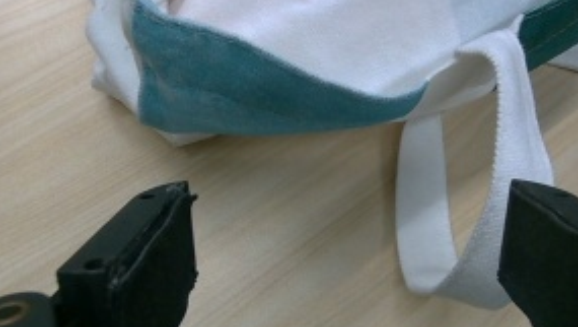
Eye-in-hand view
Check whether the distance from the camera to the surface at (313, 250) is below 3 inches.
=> No.
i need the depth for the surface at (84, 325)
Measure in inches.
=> 2.6 inches.
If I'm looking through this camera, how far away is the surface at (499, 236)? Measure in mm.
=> 98 millimeters.
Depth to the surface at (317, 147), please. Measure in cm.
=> 20.0 centimeters.
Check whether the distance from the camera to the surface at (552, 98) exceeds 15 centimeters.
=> Yes.
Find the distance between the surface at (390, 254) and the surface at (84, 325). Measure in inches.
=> 5.2 inches.
